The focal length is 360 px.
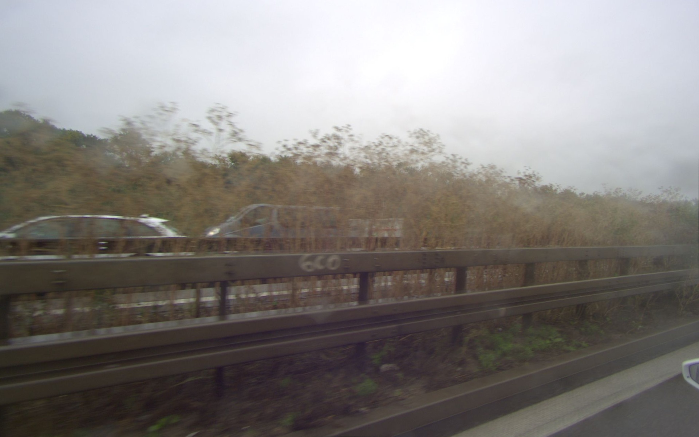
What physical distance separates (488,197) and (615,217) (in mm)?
3270

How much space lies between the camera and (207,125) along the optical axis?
3529 mm

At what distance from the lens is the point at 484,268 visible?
197 inches

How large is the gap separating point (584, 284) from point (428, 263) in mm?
2566

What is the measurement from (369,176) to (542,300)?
2.54m

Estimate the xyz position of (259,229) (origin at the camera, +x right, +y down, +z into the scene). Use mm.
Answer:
(-1049, 94, 4046)

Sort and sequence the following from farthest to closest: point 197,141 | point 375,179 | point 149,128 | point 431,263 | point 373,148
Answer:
point 373,148, point 375,179, point 431,263, point 197,141, point 149,128

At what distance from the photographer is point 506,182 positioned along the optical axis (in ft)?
15.8

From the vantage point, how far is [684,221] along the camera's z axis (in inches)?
296

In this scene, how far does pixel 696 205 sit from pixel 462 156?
22.2 ft

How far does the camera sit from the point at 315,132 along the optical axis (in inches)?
157

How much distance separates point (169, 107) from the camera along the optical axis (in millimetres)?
3165

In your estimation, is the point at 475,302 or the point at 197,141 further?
the point at 475,302

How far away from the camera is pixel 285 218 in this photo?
3.81 meters

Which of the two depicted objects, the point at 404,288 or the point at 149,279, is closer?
the point at 149,279

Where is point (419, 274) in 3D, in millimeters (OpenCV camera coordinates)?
(912, 690, 4832)

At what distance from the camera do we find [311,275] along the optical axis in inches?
127

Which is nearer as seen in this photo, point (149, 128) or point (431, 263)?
point (149, 128)

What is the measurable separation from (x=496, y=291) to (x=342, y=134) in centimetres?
247

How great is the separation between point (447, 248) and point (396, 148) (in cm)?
136

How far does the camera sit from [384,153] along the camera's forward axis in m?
4.19

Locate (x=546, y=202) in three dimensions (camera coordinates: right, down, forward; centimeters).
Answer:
(316, -29, 583)

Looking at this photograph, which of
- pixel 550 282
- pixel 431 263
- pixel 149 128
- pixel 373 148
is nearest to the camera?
pixel 149 128
